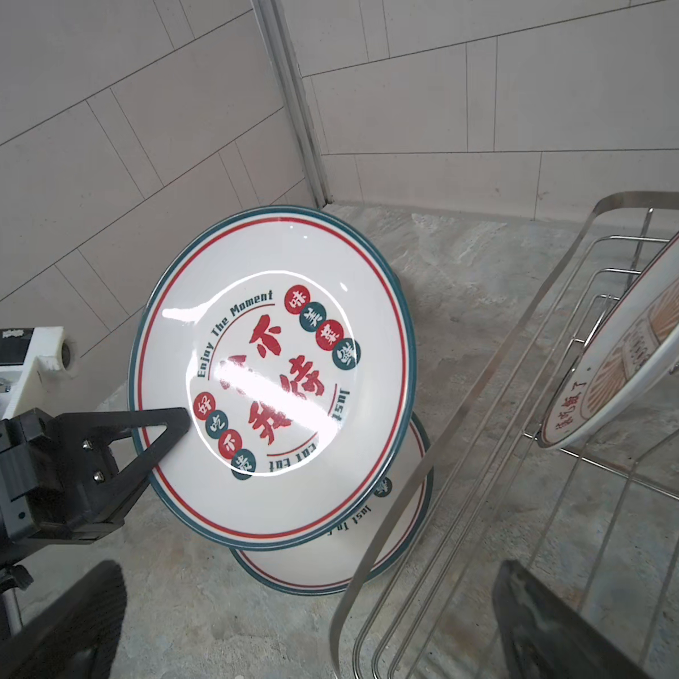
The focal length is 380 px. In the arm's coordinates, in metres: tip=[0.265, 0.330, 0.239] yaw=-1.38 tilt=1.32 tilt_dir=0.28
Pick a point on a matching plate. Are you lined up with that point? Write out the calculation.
Matching plate: pixel (334, 558)
Where the gripper would land if lowered straight down: below the picture
Gap right in the picture ~ -0.041 m
Gap up in the picture ~ 0.097 m
Picture right, in the arm's axes = (cos(yaw), sin(yaw)) = (cos(-1.38), sin(-1.38)) = (0.190, -0.982)
Picture up, in the arm's axes = (-sin(yaw), cos(yaw)) = (0.982, 0.190)
Move = gap right * picture right + gap up * picture up = -0.041 * (0.190, -0.982) + 0.097 * (0.982, 0.190) = (0.087, 0.059) m
New position = tip + move = (0.265, 0.330) + (0.087, 0.059) = (0.352, 0.389) m
Distance to move = sqrt(0.087**2 + 0.059**2) = 0.105 m
Lined up (within 0.02 m)? 0.105 >= 0.02, so no
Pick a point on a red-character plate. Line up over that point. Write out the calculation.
Red-character plate: pixel (274, 383)
Where the gripper would land if lowered straight down: below the picture
Gap right in the picture ~ -0.037 m
Gap up in the picture ~ 0.144 m
Picture right, in the arm's axes = (cos(yaw), sin(yaw)) = (cos(-1.38), sin(-1.38)) = (0.190, -0.982)
Picture up, in the arm's axes = (-sin(yaw), cos(yaw)) = (0.982, 0.190)
Move = gap right * picture right + gap up * picture up = -0.037 * (0.190, -0.982) + 0.144 * (0.982, 0.190) = (0.134, 0.064) m
New position = tip + move = (0.265, 0.330) + (0.134, 0.064) = (0.399, 0.394) m
Distance to move = sqrt(0.134**2 + 0.064**2) = 0.148 m
Lined up to begin with (within 0.02 m)? 0.148 >= 0.02, so no
